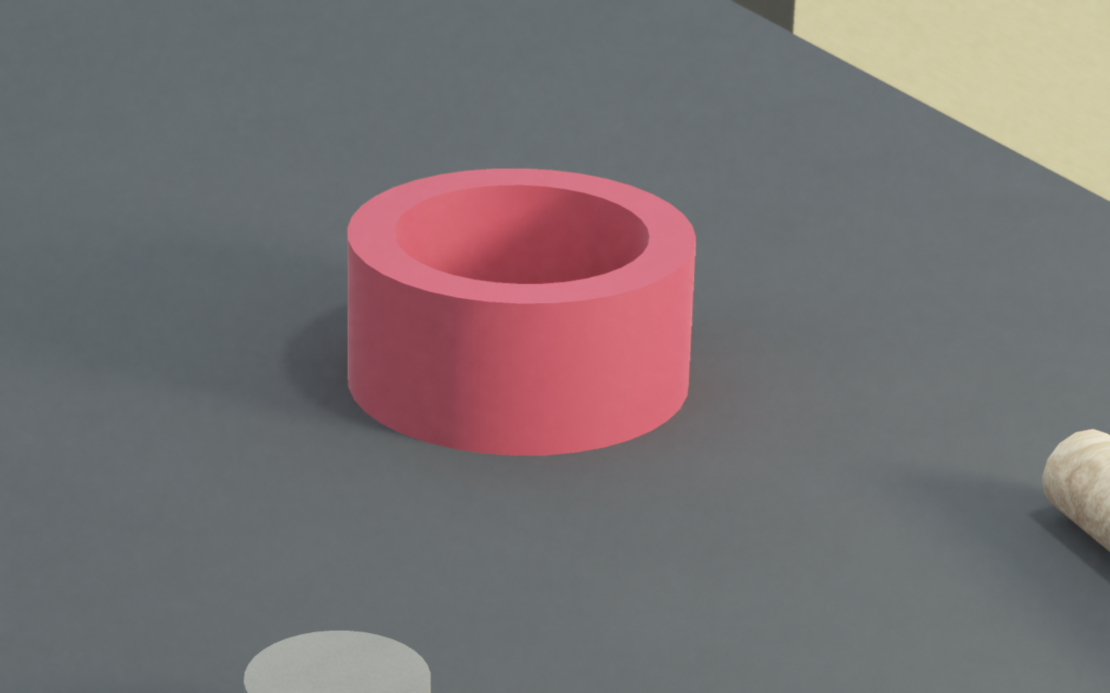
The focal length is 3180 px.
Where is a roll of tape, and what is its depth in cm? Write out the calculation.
Location: (519, 337)
Opposite edges: (348, 312), (691, 312)
Size in pixels = 691 − 348 = 343 px
Physical size ≈ 10.1 cm
Distance = focal length × physical size / size in pixels = 3180 × 10.1 / 343 = 93.6 cm
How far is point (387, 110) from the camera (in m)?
1.17
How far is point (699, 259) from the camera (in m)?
1.05
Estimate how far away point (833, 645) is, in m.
0.82
